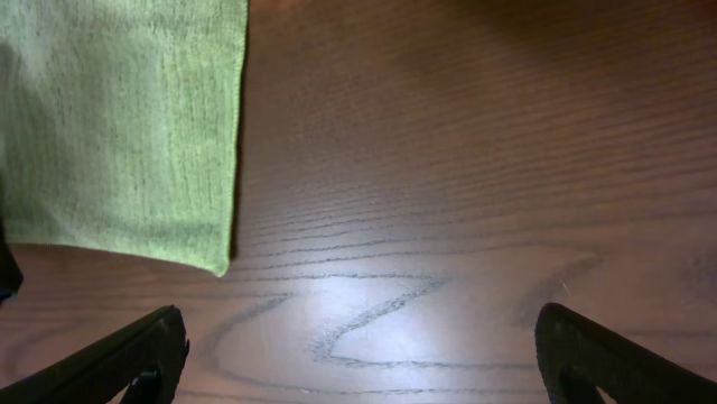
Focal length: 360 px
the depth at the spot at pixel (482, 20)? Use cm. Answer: 19.4
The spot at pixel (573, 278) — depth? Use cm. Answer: 21.1
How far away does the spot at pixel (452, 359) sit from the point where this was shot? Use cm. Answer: 23.7
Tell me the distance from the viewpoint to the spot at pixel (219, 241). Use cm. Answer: 25.4
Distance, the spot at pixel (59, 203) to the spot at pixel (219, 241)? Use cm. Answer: 13.6
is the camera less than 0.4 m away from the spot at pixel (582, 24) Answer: Yes
